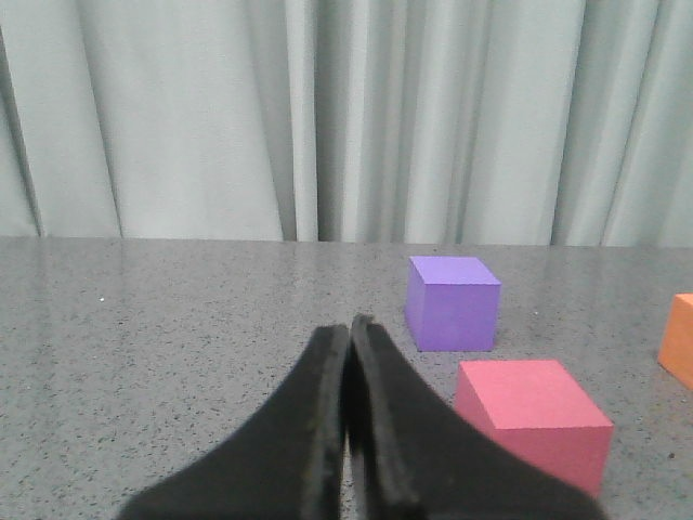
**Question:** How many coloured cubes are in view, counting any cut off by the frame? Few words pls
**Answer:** Three cubes

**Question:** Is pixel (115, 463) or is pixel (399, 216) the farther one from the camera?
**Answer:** pixel (399, 216)

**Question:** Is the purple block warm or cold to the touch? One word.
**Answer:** Unknown

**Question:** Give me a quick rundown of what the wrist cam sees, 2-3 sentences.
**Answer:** Some plain coloured cubes sit on a speckled grey surface, toward the right side of the view. A pale curtain hangs behind it. Dark, blurry gripper fingers come up from the bottom edge.

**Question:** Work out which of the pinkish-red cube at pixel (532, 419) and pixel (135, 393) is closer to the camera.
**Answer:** pinkish-red cube at pixel (532, 419)

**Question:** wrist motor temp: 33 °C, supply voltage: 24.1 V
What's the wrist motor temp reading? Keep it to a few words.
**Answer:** 33 °C

